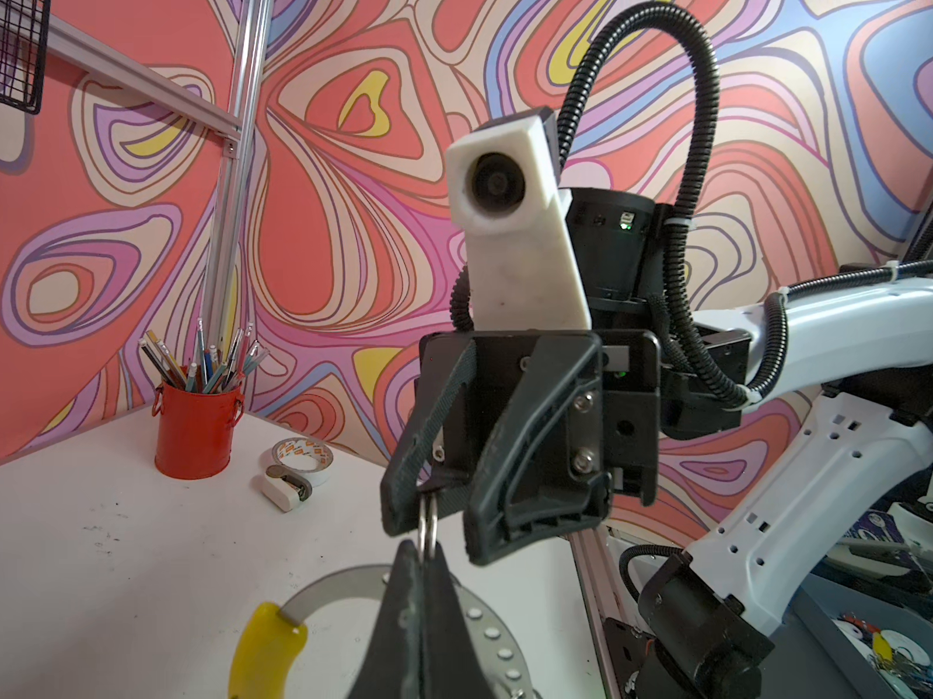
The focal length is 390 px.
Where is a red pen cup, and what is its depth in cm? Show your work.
Pixel: (201, 418)
Endpoints: (192, 479), (198, 393)
Apparent size = √((198 − 192)² + (479 − 393)²) = 86 px
Physical size ≈ 11.4 cm
Depth = focal length × physical size ÷ apparent size = 390 × 11.4 ÷ 86 = 51.7 cm
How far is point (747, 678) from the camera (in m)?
0.318
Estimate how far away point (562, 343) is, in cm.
14.1
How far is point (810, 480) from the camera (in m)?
0.323
